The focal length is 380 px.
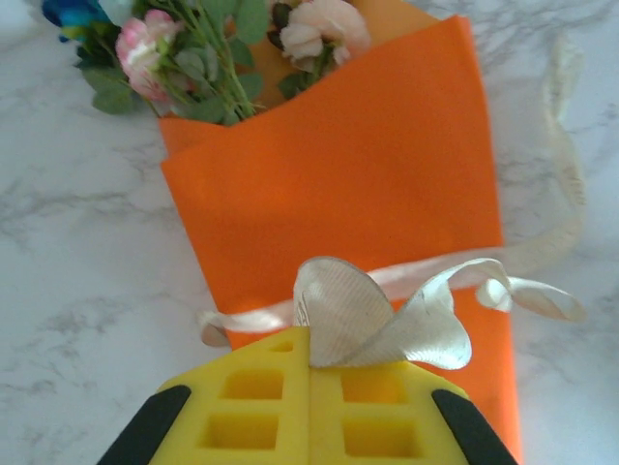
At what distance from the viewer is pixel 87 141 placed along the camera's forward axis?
390 mm

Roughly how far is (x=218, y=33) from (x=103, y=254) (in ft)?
0.742

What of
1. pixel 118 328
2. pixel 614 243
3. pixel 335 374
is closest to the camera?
pixel 335 374

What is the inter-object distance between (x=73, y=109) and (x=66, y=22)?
0.083 meters

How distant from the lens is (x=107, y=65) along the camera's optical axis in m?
0.382

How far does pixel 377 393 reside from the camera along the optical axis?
7.3 centimetres

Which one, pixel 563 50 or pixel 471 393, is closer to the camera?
pixel 471 393

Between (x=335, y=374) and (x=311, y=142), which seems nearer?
(x=335, y=374)

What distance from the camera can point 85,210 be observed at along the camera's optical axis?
0.371 meters

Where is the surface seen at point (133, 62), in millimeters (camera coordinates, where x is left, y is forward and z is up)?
(158, 341, 153)

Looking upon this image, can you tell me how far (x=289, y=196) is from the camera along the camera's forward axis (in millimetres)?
302

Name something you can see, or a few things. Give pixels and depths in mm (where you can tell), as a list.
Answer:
- ribbon [338, 305]
- bouquet [358, 165]: 302 mm

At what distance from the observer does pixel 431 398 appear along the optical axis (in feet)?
0.204

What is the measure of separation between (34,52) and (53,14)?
3.06 inches

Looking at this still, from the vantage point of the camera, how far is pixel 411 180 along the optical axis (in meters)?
0.297

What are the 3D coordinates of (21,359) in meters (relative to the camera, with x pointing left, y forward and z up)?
(0.262, 0.342, -0.118)

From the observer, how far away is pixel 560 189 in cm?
31.4

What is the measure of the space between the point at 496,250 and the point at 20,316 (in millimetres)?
424
